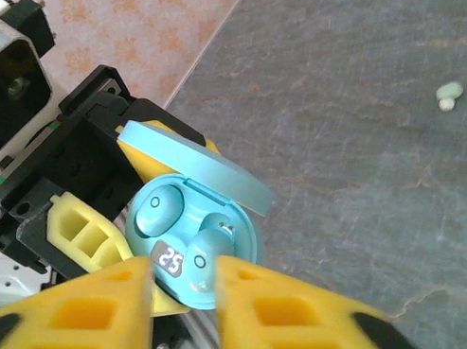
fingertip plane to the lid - 1.6 in
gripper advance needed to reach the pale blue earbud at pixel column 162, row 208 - 1.8 in
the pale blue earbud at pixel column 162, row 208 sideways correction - left by 0.3 in
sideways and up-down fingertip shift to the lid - right by 0.2 in / up by 0.3 in
